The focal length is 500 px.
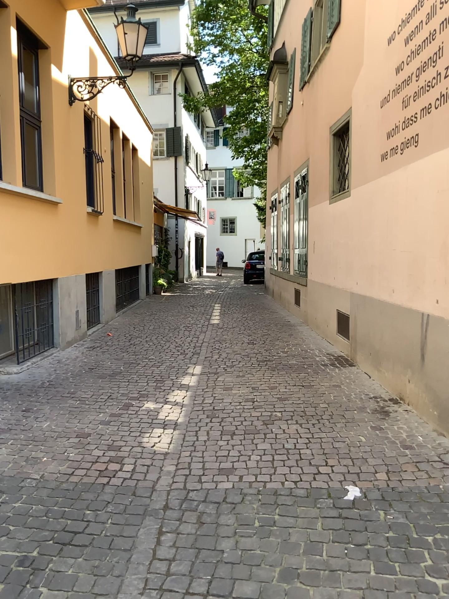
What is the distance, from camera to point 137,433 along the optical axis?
4055 mm

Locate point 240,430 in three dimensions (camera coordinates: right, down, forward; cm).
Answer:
(13, 109, 410)

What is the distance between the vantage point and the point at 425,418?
4191 mm

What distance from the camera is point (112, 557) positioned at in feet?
8.01

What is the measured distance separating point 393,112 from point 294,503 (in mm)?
3631

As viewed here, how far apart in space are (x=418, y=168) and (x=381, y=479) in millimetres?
2608

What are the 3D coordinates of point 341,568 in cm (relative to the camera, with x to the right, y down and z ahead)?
(54, 127, 233)

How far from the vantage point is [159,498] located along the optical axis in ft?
9.91

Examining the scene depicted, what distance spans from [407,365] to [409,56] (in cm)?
273

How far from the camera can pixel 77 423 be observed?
165 inches

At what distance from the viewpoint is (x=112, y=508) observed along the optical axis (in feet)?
9.51

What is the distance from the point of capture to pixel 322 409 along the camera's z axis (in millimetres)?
4527

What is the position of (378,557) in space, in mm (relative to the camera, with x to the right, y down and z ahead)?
(742, 1254, 2412)

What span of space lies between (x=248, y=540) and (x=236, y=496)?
1.52ft

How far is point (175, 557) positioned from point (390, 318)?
3239 millimetres

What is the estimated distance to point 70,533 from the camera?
2.62 m

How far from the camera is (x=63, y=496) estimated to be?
3.01 metres
